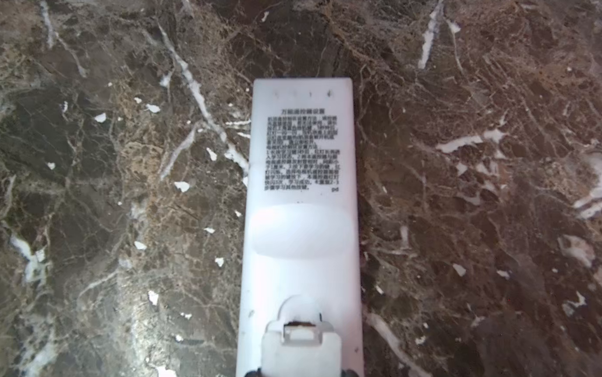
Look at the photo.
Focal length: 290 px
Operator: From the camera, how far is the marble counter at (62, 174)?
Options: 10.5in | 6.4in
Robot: 6.4in
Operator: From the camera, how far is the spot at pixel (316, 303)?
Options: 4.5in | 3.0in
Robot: 4.5in
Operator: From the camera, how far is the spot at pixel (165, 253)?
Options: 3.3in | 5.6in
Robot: 5.6in
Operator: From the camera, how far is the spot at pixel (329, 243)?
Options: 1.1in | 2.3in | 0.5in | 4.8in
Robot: 4.8in
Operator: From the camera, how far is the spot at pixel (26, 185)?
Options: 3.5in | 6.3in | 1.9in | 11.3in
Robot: 6.3in
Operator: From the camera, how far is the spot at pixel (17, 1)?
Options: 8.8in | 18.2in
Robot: 8.8in
